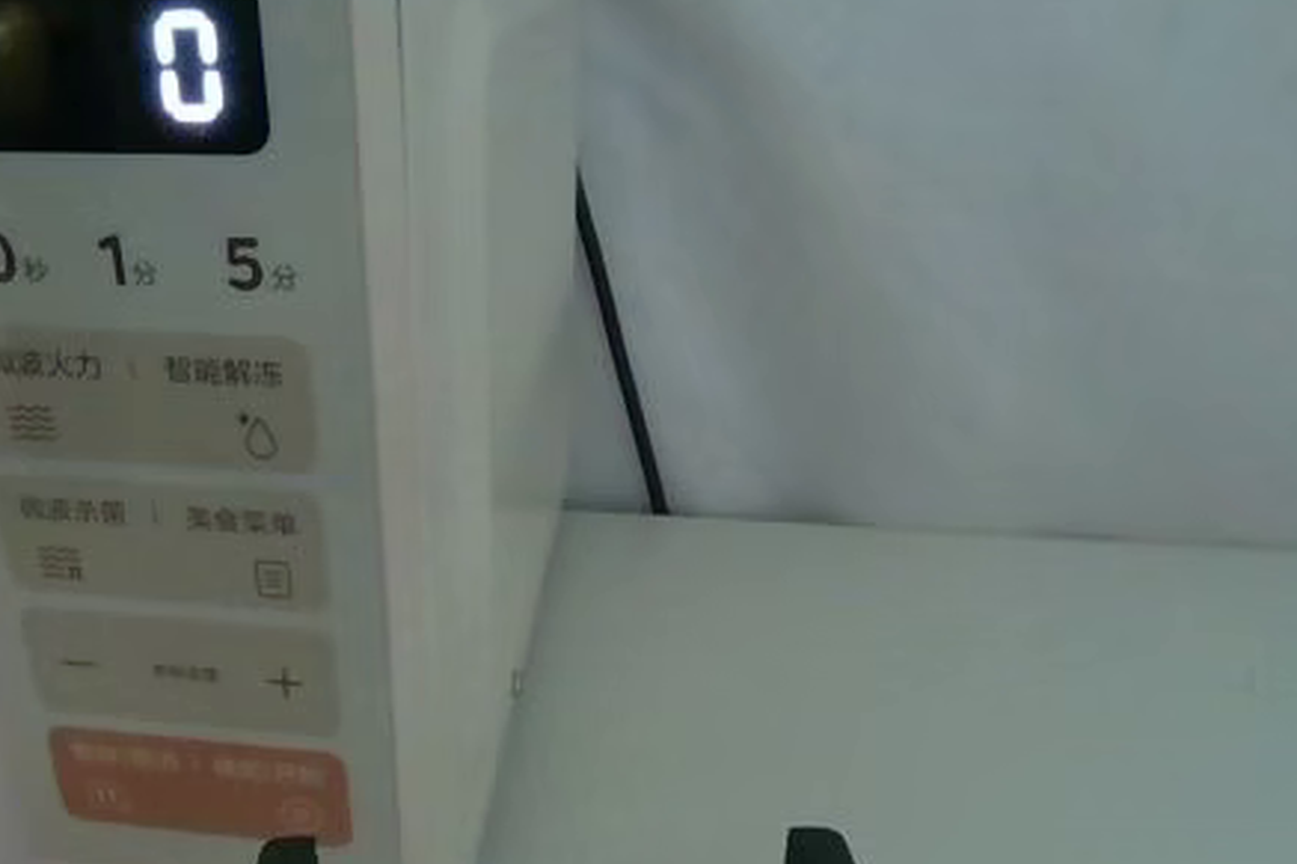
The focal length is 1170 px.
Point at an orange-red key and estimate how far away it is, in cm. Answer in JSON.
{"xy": [194, 791], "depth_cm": 21.7}
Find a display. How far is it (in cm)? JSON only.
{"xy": [185, 69], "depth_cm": 15.9}
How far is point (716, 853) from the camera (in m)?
0.322
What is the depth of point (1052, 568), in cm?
44.8
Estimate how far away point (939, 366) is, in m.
0.446
